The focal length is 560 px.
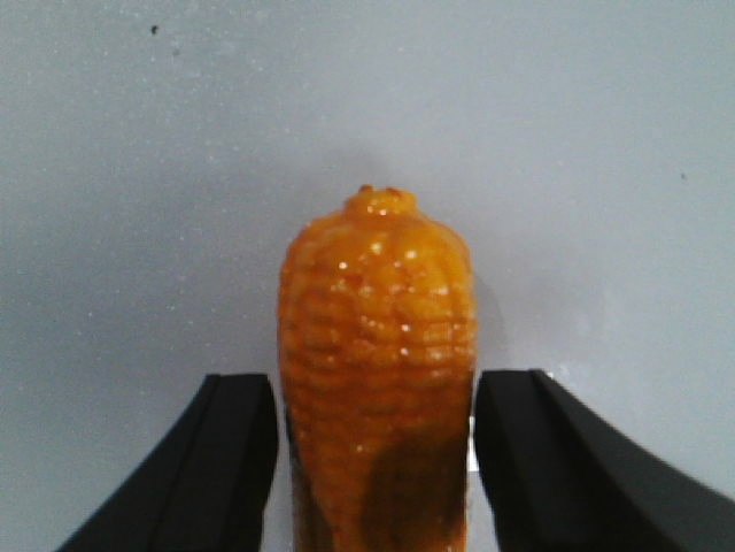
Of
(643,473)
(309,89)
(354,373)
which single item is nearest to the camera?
(643,473)

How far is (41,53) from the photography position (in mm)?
149

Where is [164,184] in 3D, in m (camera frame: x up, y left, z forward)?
(0.021, 0.053, 0.151)

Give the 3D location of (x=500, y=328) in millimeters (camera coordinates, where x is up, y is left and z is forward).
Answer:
(-18, -37, 155)

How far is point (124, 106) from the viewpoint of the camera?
150 mm

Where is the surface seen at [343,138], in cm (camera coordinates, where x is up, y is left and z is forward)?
(3.3, 0.5, 15.1)

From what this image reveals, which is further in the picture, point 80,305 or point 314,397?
point 80,305

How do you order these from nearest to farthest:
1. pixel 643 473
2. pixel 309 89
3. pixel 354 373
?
pixel 643 473 → pixel 354 373 → pixel 309 89

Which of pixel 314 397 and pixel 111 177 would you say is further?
pixel 111 177

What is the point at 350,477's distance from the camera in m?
0.109

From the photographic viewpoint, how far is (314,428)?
11.1 centimetres

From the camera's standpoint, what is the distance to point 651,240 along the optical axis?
0.154 metres

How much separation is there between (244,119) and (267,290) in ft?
0.151

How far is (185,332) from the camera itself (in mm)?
154

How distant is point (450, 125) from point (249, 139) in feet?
0.176

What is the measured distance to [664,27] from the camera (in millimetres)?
150

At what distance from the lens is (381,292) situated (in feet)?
0.350

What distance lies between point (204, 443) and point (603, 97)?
0.425 ft

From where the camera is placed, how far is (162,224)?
0.499ft

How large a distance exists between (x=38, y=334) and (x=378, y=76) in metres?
0.114

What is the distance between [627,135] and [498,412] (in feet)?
0.301

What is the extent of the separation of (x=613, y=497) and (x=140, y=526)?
62 millimetres

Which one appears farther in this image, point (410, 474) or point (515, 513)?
point (410, 474)
